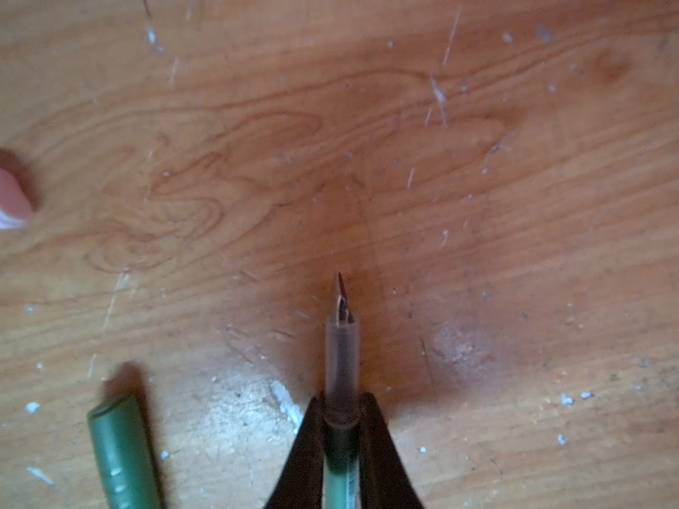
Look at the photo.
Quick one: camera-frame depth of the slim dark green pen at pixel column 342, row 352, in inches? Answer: 3.6 in
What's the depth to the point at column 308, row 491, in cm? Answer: 6.0 cm
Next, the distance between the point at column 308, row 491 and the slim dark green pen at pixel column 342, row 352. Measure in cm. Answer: 3.5 cm
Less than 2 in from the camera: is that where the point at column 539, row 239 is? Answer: no
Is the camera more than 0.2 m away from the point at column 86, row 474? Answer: no
